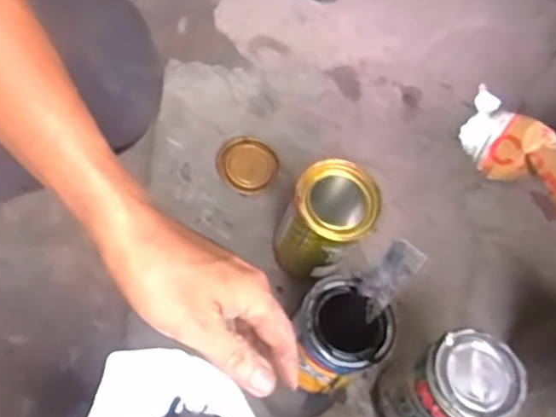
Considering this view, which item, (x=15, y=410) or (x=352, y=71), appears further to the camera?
(x=352, y=71)

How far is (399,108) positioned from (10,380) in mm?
511

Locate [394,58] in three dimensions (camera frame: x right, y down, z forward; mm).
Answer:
(135, -177, 802)

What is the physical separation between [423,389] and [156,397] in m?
0.212

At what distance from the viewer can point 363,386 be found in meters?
0.637

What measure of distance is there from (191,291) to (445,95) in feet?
1.680

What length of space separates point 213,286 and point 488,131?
281 mm

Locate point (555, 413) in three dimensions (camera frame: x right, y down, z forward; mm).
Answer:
(223, 166, 577)

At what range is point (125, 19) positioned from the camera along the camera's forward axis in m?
0.445

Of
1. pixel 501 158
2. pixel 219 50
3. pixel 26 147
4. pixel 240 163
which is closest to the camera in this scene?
pixel 26 147

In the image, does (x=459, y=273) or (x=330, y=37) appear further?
(x=330, y=37)

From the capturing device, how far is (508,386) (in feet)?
1.717

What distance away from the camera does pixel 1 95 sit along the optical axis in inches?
13.53

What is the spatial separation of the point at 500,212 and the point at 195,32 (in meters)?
0.394

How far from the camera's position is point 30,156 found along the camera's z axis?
358 millimetres

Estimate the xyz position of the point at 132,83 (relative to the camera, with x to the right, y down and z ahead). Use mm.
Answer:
(-98, -85, 435)

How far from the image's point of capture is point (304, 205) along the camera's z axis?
562 millimetres

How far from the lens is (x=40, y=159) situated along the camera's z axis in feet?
1.168

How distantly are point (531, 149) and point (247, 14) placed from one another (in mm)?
389

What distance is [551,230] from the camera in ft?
2.387

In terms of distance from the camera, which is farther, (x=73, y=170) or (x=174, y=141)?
(x=174, y=141)

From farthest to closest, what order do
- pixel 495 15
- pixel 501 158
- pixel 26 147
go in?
pixel 495 15
pixel 501 158
pixel 26 147

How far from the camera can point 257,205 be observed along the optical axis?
2.210 feet
